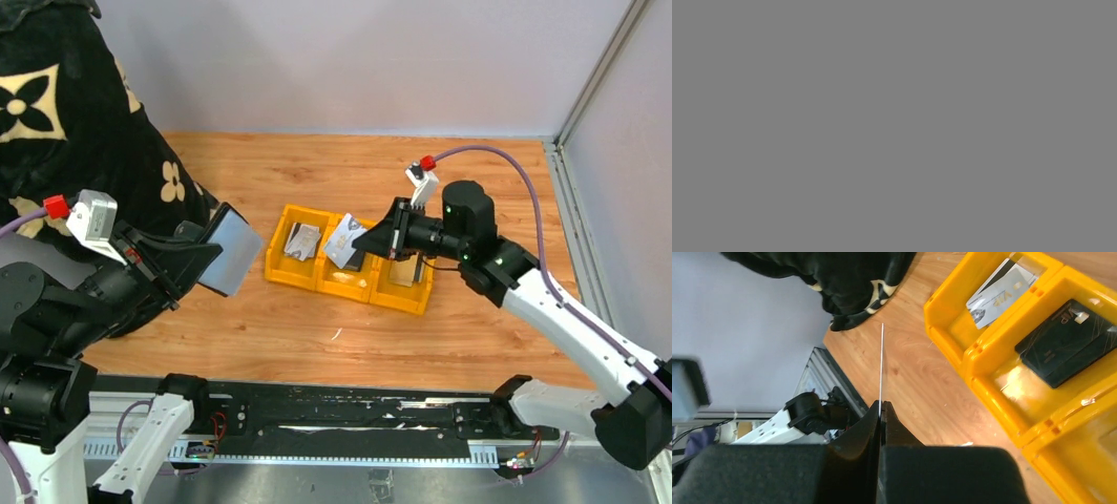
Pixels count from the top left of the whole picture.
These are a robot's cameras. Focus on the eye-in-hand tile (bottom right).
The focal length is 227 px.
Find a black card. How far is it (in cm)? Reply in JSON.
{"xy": [1068, 341], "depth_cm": 26.8}
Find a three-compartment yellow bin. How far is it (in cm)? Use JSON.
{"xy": [973, 352], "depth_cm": 29.4}
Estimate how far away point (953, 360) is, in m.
0.358
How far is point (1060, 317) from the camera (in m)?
0.276
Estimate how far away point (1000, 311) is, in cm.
33.1
